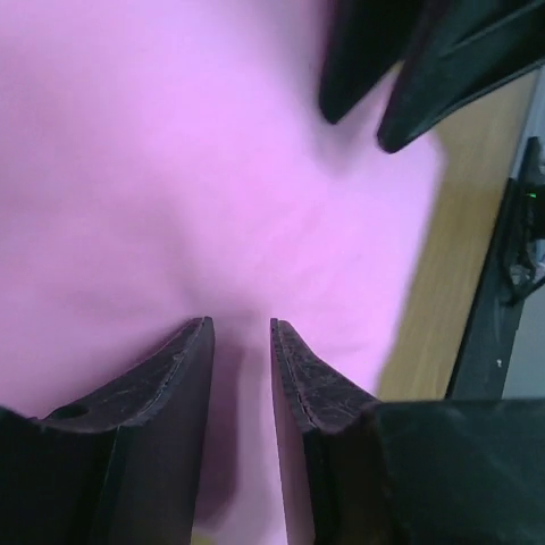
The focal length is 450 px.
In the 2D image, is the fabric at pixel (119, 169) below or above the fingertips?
above
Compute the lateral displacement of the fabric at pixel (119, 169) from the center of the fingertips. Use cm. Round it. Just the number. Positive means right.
-3
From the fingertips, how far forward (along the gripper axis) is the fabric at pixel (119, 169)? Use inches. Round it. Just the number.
1
